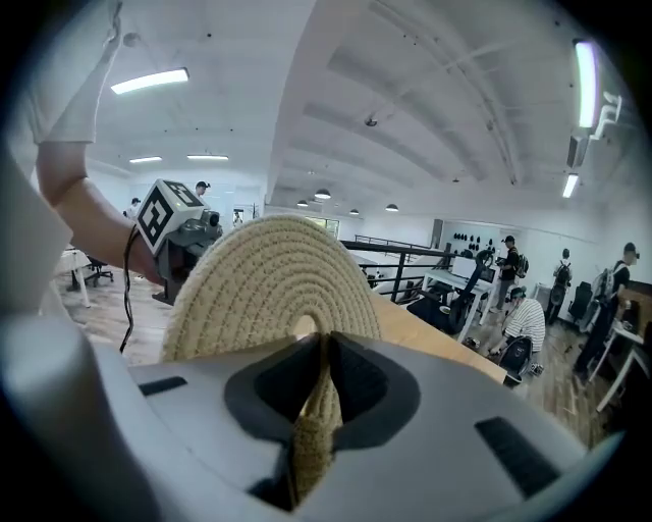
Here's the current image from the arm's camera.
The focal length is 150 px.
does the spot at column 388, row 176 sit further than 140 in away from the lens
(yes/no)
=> yes
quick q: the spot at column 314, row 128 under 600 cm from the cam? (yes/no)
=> yes
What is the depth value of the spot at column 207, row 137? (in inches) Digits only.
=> 118
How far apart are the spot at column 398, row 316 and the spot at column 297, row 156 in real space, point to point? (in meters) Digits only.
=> 5.33
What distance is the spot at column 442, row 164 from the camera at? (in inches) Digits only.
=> 146
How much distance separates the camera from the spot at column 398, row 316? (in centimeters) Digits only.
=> 67
